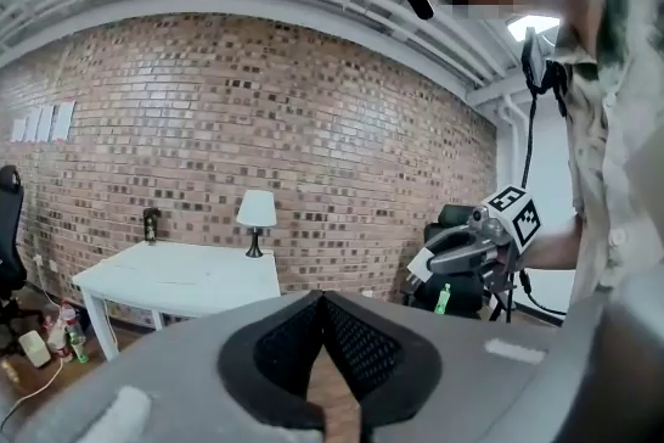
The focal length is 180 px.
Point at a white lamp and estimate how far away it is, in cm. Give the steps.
Location: (258, 207)
Edges: (238, 217), (268, 227)
Apparent size = √((268 − 238)² + (227 − 217)²) = 32 px
Physical size ≈ 16.2 cm
Depth = focal length × physical size / apparent size = 180 × 16.2 / 32 = 91.1 cm
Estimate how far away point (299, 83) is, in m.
1.086
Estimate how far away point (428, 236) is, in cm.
114.1
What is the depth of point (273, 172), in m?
1.073
